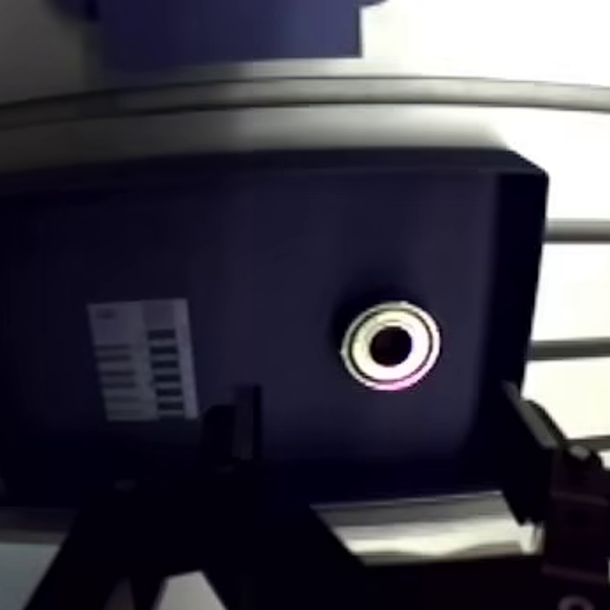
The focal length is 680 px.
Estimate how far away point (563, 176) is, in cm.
21.8
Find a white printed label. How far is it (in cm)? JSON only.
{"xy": [143, 357], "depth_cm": 24.5}
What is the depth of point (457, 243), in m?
0.226
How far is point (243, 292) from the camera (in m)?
0.233
